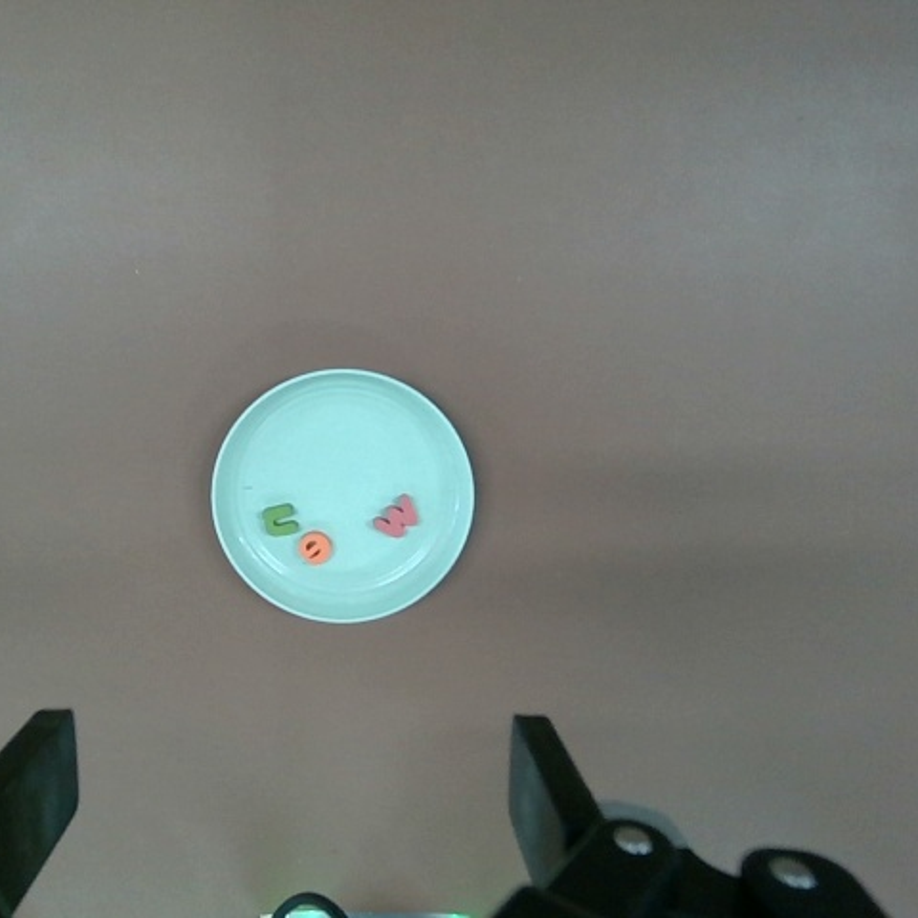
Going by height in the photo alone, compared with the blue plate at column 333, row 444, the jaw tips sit lower.
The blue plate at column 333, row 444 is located 0.414m from the end effector's fingertips.
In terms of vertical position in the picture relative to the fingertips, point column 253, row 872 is further down.
